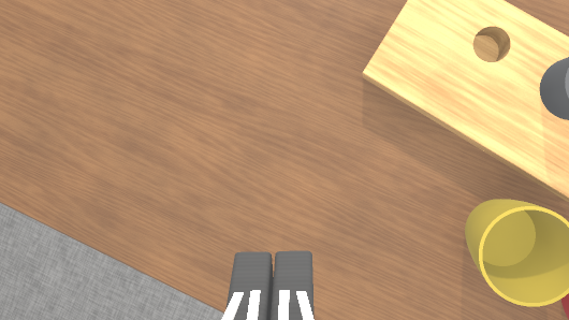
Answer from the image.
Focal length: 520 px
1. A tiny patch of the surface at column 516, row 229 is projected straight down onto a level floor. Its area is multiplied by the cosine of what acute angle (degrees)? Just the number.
0
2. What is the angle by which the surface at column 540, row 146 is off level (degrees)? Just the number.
0
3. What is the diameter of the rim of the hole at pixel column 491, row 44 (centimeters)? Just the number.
2
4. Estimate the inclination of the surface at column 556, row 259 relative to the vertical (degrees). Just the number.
3
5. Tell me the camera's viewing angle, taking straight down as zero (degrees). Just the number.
10
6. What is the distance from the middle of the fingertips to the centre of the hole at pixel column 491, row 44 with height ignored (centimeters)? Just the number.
14
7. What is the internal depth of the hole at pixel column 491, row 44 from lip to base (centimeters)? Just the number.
3
